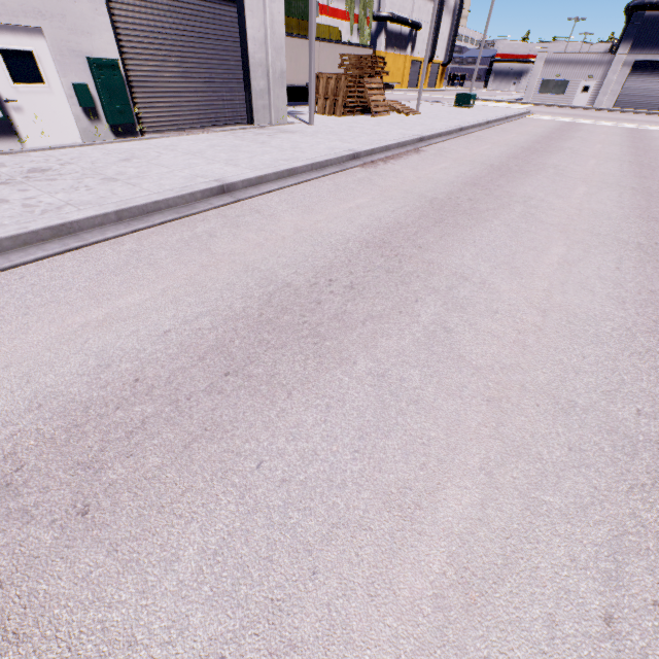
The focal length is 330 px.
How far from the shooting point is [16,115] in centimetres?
839

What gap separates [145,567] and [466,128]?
21.0 metres

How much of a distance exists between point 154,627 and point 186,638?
169 millimetres

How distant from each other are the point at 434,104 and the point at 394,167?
26233 millimetres

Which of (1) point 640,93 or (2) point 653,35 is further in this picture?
(1) point 640,93

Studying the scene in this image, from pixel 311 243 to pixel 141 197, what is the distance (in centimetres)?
314

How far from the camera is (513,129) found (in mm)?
19094

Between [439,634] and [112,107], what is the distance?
13.4 m

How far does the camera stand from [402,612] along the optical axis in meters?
1.66

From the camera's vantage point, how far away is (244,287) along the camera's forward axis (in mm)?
4039

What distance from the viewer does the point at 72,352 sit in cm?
302

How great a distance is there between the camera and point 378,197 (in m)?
7.29

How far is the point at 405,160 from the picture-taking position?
10648 mm

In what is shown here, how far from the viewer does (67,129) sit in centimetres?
928

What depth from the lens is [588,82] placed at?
39.2m

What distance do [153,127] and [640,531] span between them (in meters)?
14.6

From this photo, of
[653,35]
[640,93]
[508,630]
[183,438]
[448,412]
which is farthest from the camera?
[640,93]

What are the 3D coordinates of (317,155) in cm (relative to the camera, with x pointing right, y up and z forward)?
(-33, 486, 923)

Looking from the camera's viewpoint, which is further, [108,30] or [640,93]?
[640,93]

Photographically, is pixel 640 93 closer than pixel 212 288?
No

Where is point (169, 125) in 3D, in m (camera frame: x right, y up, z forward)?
(-5.65, 7.22, 11.63)

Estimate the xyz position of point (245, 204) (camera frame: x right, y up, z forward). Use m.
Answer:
(-1.66, 2.47, 6.50)

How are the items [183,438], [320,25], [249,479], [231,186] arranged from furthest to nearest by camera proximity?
[320,25] → [231,186] → [183,438] → [249,479]
